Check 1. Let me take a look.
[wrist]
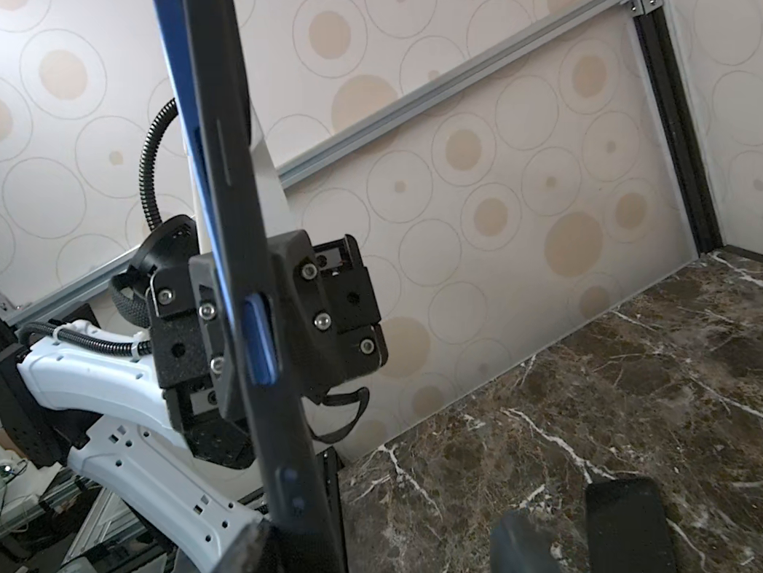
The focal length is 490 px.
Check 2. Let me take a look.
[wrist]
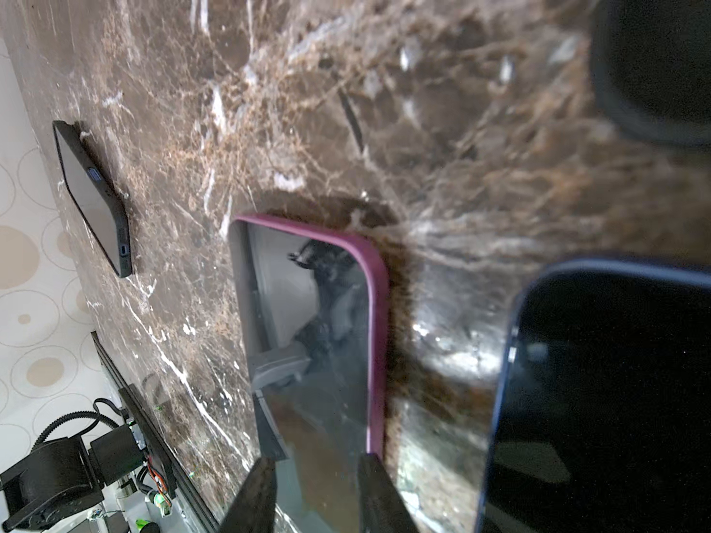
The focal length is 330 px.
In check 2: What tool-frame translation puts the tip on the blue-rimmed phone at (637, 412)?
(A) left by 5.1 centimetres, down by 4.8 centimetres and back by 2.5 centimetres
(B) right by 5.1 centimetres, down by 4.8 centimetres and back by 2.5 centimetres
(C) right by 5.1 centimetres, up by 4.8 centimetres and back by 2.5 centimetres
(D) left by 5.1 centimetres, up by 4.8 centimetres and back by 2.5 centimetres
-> C
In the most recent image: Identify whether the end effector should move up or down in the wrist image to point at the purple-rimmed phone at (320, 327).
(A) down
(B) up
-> B
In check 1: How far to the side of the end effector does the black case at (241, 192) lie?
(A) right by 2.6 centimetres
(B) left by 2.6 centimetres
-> B
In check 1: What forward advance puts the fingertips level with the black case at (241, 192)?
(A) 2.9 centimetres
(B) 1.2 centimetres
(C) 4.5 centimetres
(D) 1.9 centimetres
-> A
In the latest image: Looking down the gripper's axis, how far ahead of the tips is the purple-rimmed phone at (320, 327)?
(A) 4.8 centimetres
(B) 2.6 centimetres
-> B
